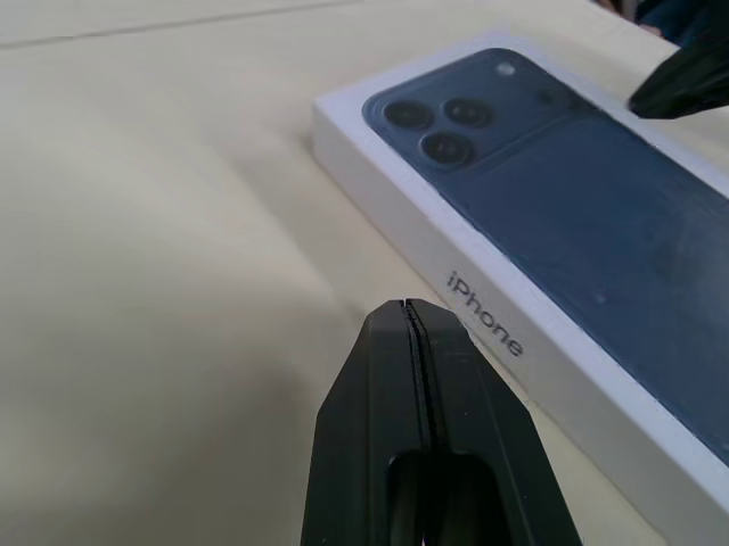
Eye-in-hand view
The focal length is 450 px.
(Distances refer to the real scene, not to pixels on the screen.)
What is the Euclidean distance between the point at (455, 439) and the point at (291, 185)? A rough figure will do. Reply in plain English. The 3D distance between the point at (455, 439) and the point at (291, 185) comes to 4 inches.
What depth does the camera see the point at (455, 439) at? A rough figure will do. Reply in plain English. The distance between the lens and the point at (455, 439) is 2 inches.
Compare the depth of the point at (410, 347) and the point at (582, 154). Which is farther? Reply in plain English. Out of the point at (410, 347) and the point at (582, 154), the one further from the camera is the point at (582, 154).
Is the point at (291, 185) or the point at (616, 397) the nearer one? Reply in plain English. Comparing how far the point at (291, 185) and the point at (616, 397) are from the camera, the nearer is the point at (616, 397).
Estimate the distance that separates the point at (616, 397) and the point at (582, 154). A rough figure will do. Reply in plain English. A straight line from the point at (616, 397) to the point at (582, 154) would be 3 inches long.
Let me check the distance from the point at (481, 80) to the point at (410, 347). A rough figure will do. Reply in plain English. The estimated distance from the point at (410, 347) to the point at (481, 80) is 4 inches.
